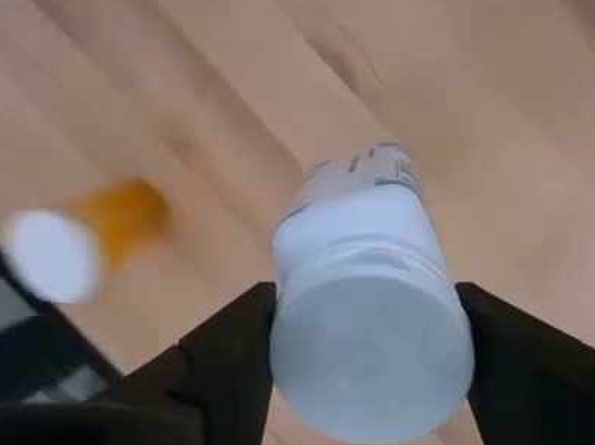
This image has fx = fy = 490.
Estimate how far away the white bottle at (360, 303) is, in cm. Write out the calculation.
Real size ≈ 3.4 cm
Edges: (271, 335), (445, 274)
Apparent size = √((445 − 271)² + (335 − 274)²) = 184 px
Distance from the camera = focal length × real size / apparent size = 490 × 3.4 / 184 = 9.1 cm
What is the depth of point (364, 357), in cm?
8.6
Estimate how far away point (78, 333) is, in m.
0.33
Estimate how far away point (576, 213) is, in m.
0.21
